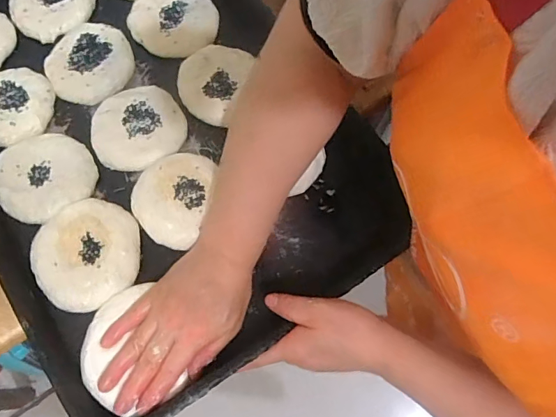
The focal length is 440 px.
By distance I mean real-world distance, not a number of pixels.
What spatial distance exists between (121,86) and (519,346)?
1.591 feet

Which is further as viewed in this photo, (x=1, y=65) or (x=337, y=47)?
(x=1, y=65)

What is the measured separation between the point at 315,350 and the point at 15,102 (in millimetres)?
436

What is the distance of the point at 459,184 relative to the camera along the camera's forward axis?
0.253m

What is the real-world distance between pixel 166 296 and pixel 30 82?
318 millimetres

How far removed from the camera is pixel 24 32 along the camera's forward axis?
547 millimetres

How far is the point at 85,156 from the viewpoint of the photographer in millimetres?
491

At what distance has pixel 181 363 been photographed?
396 mm

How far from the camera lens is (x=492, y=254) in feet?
0.843

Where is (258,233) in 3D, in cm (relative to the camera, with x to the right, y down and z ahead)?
(-1.8, 2.3, 40.8)

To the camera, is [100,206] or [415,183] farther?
[100,206]

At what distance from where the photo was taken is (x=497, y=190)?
0.234 meters

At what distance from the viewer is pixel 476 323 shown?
29.8cm

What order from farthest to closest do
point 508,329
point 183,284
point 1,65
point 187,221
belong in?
point 1,65 > point 187,221 > point 183,284 > point 508,329

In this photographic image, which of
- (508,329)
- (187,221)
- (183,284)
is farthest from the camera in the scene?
(187,221)

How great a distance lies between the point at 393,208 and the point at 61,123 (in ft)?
1.316

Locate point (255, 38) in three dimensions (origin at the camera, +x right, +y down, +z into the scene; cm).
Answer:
(-3.2, -24.0, 62.5)

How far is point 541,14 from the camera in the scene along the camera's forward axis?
0.206 meters

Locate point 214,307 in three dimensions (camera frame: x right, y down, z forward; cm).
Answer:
(-5.9, 9.2, 40.4)

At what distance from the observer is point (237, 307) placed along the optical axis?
1.348ft

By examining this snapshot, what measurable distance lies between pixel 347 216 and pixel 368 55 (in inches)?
9.30

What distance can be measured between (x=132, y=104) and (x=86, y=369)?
0.965 ft

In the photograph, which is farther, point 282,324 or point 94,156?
point 94,156
